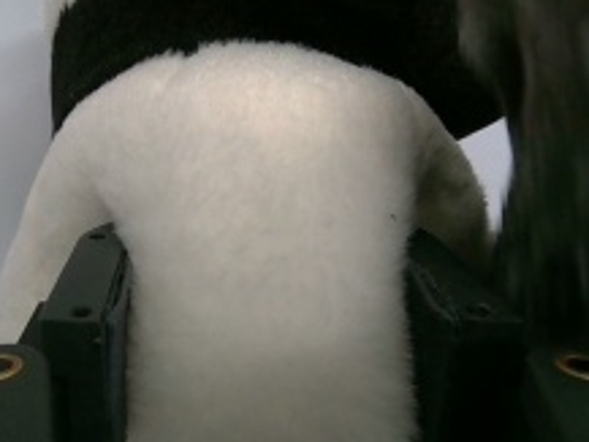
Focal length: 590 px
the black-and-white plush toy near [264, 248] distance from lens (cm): 8.7
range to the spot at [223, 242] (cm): 8.7
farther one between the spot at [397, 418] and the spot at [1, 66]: spot at [1, 66]
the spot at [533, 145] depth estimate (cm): 9.9
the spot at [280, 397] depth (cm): 8.4
